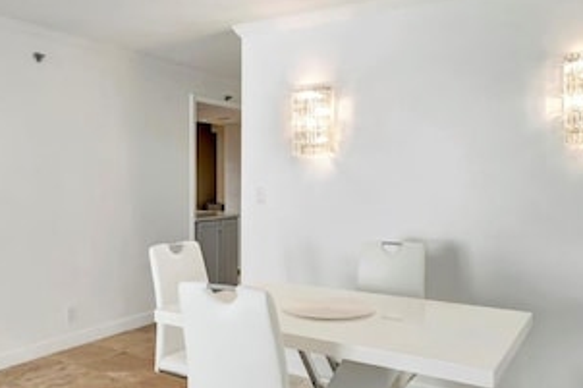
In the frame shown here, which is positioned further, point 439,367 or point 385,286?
point 385,286

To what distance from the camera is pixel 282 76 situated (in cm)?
386

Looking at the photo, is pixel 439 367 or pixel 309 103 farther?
pixel 309 103

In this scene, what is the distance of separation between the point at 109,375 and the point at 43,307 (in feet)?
2.65

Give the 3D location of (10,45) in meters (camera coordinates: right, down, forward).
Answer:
(-1.95, -1.03, 3.86)

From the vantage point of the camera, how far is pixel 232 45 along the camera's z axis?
14.8ft

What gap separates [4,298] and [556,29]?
3798mm

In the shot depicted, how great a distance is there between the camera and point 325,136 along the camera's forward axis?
3.61 m

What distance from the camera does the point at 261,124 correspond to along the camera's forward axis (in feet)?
12.9

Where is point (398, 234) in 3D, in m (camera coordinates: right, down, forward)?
(0.63, 0.24, 3.43)

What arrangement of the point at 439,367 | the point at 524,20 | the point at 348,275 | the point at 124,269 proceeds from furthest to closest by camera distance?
the point at 124,269 → the point at 348,275 → the point at 524,20 → the point at 439,367

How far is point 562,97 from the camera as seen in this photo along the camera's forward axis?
2.95m

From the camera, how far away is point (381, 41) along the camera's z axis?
3.47m

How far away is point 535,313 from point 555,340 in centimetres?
16

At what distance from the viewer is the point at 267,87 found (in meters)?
3.92

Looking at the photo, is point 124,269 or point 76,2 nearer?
point 76,2

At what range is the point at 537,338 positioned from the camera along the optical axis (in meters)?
3.03

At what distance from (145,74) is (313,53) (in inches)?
73.0

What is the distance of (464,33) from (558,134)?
0.75m

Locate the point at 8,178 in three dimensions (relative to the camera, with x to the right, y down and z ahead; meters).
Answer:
(-1.97, -0.11, 3.89)

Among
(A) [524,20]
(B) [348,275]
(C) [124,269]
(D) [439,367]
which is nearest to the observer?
(D) [439,367]

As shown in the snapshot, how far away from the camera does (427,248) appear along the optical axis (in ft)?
10.9

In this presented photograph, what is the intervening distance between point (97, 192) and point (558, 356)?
11.2ft
